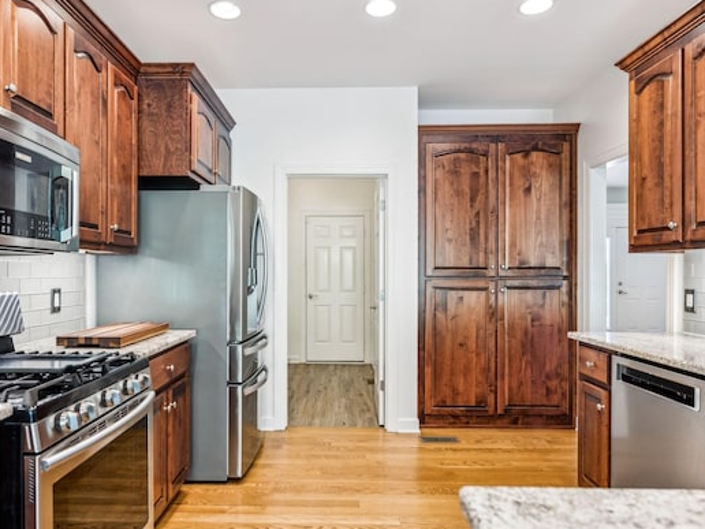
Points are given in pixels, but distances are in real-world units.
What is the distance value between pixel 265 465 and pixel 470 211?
2.34 m

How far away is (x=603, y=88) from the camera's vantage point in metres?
3.67

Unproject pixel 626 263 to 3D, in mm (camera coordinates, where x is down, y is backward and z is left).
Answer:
(-13, -6109, -3216)

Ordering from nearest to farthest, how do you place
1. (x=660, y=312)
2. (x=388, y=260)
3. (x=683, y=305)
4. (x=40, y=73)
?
1. (x=40, y=73)
2. (x=683, y=305)
3. (x=388, y=260)
4. (x=660, y=312)

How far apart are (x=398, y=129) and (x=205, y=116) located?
147 cm

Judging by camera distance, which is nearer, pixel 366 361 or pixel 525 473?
pixel 525 473

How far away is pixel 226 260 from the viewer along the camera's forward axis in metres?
2.75

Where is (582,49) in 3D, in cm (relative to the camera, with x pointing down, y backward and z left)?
(-137, -331, -146)

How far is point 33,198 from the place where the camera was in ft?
5.42

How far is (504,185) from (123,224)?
274 centimetres

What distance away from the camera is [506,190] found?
3.90 meters

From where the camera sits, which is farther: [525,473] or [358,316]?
[358,316]

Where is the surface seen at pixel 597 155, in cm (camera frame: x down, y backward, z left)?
(-77, -367, -173)

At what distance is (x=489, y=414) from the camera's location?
12.7 ft

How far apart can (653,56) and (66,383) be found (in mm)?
2811

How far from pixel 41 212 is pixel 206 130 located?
1536mm

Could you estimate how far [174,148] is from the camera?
9.00 ft

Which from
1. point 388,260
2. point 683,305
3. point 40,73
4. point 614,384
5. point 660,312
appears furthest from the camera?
point 660,312

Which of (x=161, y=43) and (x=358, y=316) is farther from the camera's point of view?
(x=358, y=316)

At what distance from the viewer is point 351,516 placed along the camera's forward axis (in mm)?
2458

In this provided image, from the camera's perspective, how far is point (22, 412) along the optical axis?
1.21 m

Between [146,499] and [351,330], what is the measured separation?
4.73m

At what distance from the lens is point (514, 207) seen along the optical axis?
3.90 meters
